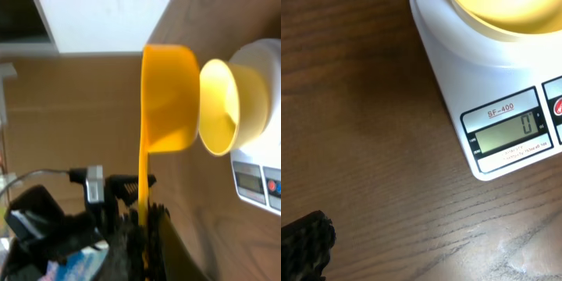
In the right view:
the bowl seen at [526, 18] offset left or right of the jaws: right 2.1 in
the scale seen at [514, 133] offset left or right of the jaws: right 2.0 in
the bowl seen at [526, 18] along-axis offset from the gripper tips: 5.4 in
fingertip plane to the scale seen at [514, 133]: 4.8 in
